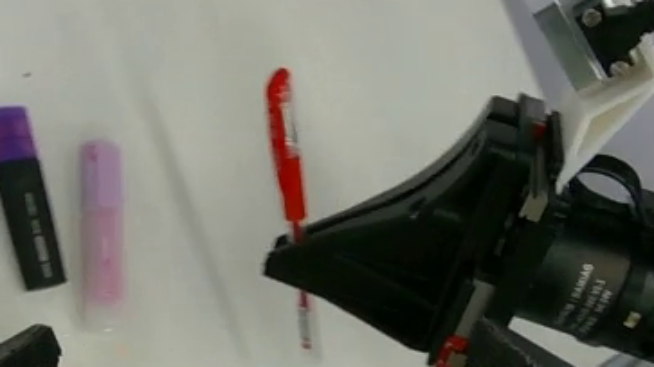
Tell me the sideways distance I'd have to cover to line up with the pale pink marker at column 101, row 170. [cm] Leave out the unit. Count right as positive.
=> -9
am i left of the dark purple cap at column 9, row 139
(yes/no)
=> No
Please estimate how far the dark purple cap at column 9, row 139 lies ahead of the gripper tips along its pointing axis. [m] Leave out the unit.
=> 0.22
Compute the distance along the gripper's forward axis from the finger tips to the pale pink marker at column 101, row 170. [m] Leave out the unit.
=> 0.22
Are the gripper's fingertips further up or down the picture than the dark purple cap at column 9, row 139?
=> Down
